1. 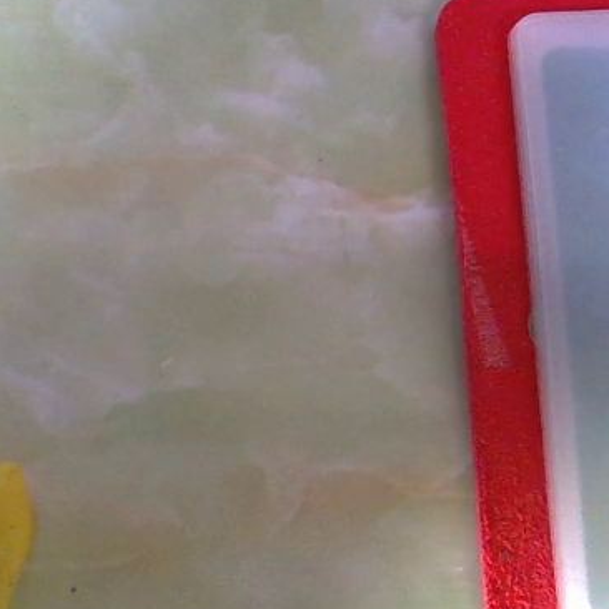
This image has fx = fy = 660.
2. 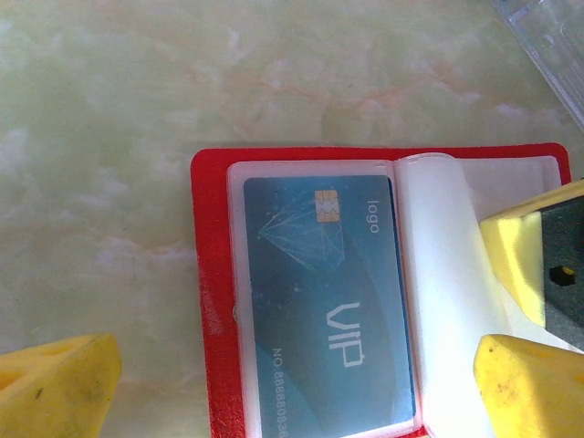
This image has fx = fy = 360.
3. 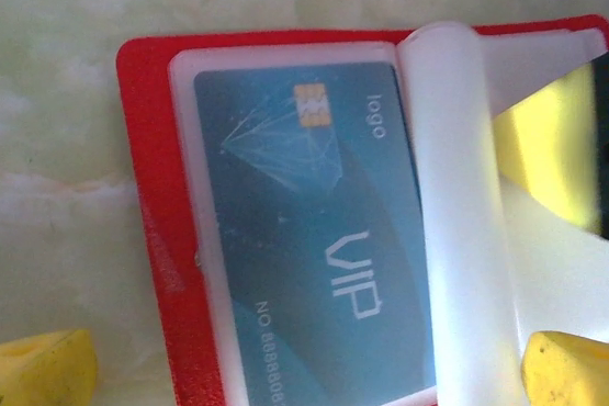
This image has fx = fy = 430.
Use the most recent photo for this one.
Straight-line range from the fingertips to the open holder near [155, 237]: 4.0 cm.
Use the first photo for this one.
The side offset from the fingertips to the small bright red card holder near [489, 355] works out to 2.2 cm right.
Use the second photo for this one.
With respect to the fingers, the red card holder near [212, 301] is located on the left.
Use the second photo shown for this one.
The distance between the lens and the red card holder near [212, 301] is 11.4 cm.
